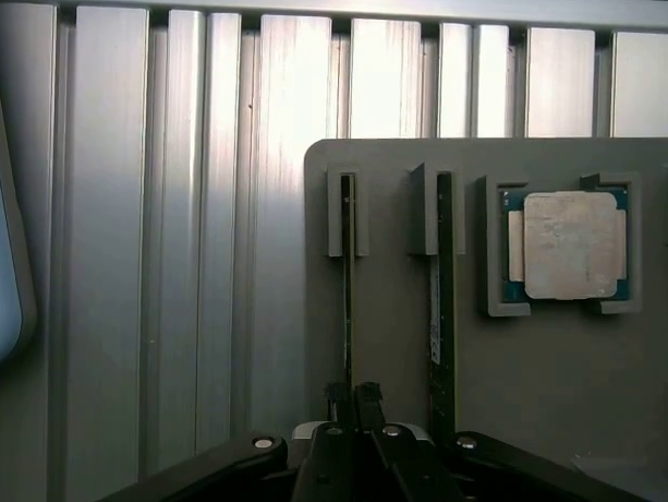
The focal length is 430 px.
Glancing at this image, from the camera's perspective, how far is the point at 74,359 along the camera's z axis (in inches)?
7.16

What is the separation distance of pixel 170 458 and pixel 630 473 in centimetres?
19.9

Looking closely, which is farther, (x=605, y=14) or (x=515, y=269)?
(x=605, y=14)

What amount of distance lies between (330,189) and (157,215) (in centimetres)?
7.9

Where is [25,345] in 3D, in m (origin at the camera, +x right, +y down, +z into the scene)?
(-0.119, 0.037, 0.163)

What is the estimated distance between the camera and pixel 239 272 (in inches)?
7.34

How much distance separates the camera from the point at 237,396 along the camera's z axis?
0.186 meters

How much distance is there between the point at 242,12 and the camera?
0.189m

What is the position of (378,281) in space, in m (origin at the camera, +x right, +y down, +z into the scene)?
(0.019, 0.013, 0.183)

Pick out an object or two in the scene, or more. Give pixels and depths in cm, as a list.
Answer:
- ram (348, 278): 17.5 cm

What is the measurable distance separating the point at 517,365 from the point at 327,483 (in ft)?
0.425

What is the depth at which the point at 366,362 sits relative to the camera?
0.182m

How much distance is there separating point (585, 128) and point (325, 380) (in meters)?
0.161

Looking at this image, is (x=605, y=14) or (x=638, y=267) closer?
(x=638, y=267)

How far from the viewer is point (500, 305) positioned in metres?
0.174

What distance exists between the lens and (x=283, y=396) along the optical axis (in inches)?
7.31

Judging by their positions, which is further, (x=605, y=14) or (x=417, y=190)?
(x=605, y=14)

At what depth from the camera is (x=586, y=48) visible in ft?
0.637
